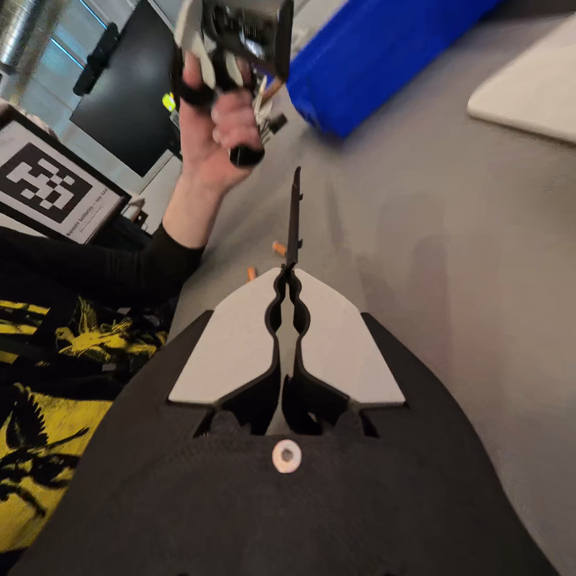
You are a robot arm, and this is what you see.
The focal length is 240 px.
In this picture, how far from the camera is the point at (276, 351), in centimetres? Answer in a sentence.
From the viewpoint of this photo, the point at (276, 351) is 7.8 centimetres away.
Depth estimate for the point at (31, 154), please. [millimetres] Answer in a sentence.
The depth of the point at (31, 154) is 626 millimetres.
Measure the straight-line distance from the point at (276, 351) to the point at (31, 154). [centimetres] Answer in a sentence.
The vector from the point at (276, 351) to the point at (31, 154) has a length of 93.3 centimetres.
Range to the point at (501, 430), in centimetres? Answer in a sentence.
The range from the camera to the point at (501, 430) is 10.8 centimetres.
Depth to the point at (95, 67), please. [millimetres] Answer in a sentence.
From the viewpoint of this photo, the point at (95, 67) is 2699 millimetres away.
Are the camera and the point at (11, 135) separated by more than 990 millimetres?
no
